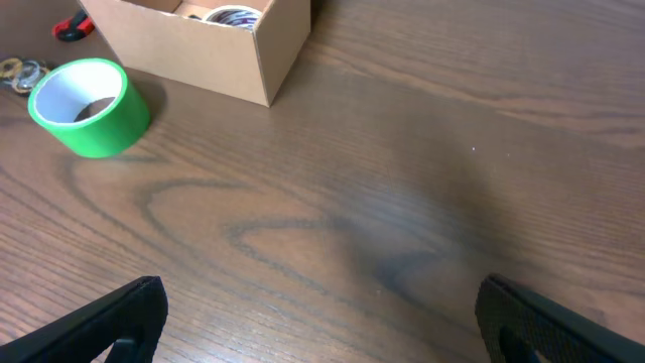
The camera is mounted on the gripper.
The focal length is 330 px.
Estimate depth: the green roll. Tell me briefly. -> The green roll sits about 13.4 inches away.
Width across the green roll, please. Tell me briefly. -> About 3.9 inches, judging by the image.
